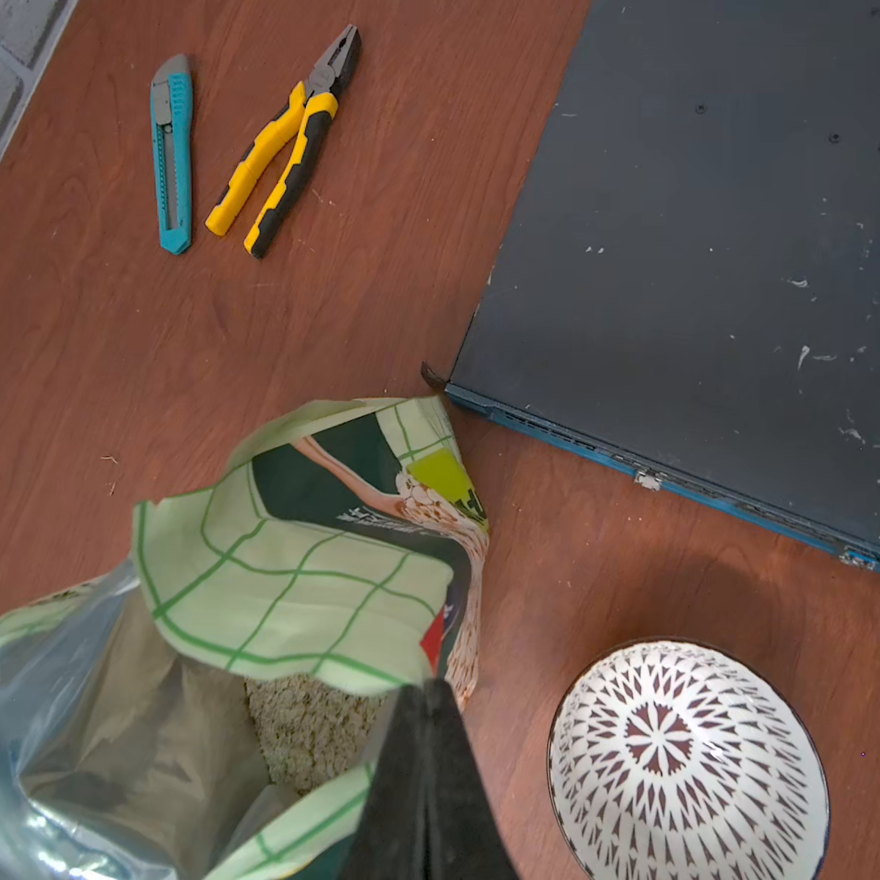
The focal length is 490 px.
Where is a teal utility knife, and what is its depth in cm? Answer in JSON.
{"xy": [173, 75], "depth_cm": 40.8}
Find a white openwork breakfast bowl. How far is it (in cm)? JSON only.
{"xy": [686, 780], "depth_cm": 25.5}
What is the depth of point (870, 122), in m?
0.263
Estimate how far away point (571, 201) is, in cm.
29.0
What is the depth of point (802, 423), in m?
0.246
